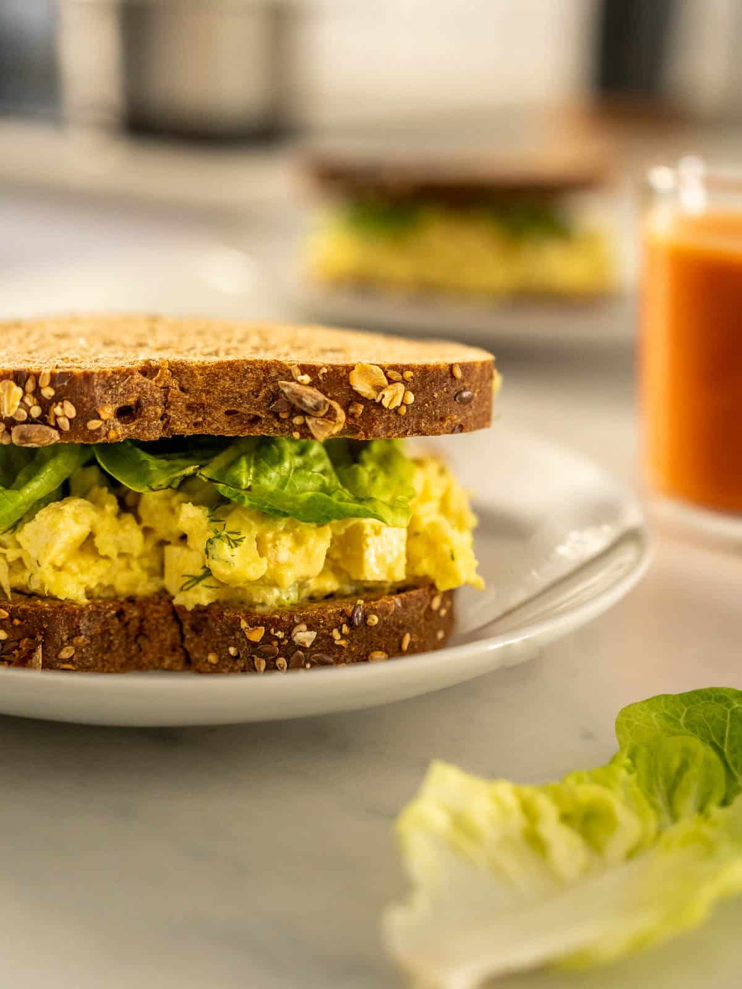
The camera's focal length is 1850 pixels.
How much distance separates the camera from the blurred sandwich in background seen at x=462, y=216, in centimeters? Approximately 72.7 cm.
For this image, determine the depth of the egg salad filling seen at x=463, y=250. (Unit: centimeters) Approximately 72.2 cm.
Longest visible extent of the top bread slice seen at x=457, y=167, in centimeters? Approximately 12.1 cm.
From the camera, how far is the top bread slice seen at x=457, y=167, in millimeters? Approximately 730 mm.
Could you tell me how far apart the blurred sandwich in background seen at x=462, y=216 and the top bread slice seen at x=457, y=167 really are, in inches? Approximately 0.8 in.
